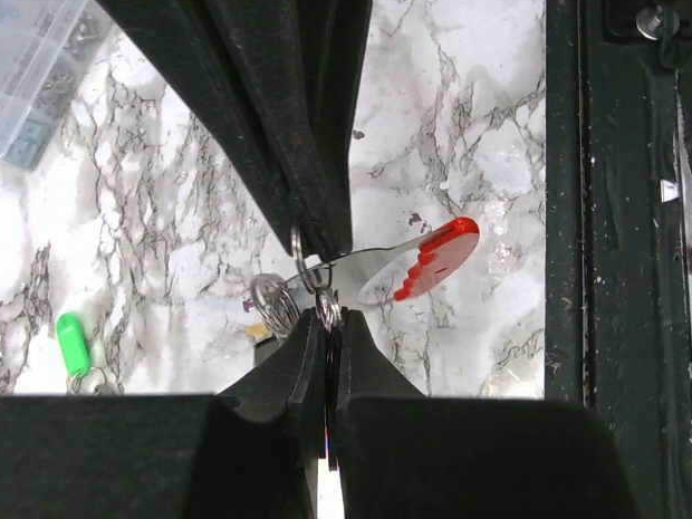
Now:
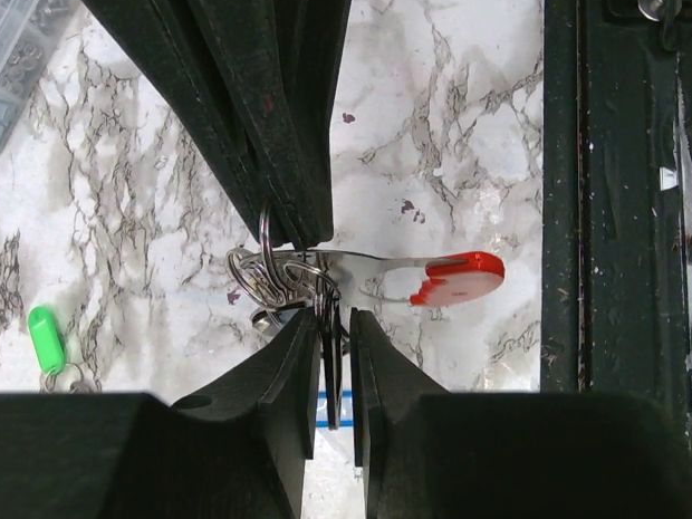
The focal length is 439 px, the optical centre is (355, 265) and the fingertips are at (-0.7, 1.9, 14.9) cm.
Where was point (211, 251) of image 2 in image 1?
[228, 261]
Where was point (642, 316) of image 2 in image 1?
[645, 324]
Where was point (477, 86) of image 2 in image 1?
[481, 103]
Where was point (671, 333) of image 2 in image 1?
[674, 341]
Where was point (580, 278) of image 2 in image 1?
[584, 287]
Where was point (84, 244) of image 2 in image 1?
[109, 255]
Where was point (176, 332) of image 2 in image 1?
[194, 337]
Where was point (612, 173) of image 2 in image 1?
[613, 186]
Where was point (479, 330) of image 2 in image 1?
[484, 338]
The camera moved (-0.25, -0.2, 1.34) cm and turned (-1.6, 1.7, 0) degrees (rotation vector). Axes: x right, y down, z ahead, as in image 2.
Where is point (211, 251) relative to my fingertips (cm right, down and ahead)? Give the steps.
Match in image 1: (228, 261)
Lens distortion: small
With the camera's turn undone = (228, 261) rotated by (1.6, -1.7, 0) degrees = (214, 249)
Shift in x = 214 - 211 = 3 px, too small to triangulate
Estimated depth: about 30.7 cm
Right of the camera = (x - centre x) * depth / focal length = (211 - 355) * 30.7 / 439 = -10.1 cm
Down from the camera = (y - centre y) * depth / focal length = (251 - 265) * 30.7 / 439 = -1.0 cm
Offset = (right, down, depth) - fingertips = (-10.1, -1.0, 30.7) - (-0.7, 1.9, 14.9) = (-9.4, -2.9, 15.8) cm
Between the fingers? no
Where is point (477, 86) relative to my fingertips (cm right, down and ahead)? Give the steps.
Match in image 1: (481, 103)
Lens distortion: small
With the camera's turn undone = (481, 103) rotated by (1.6, -1.7, 0) degrees = (468, 90)
Shift in x = 468 - 477 = -9 px, too small to triangulate
Estimated depth: about 31.7 cm
Right of the camera = (x - centre x) * depth / focal length = (477 - 355) * 31.7 / 439 = 8.8 cm
Down from the camera = (y - centre y) * depth / focal length = (86 - 265) * 31.7 / 439 = -12.9 cm
Offset = (right, down, depth) - fingertips = (8.8, -12.9, 31.7) - (-0.7, 1.9, 14.9) = (9.5, -14.8, 16.8) cm
Between the fingers? no
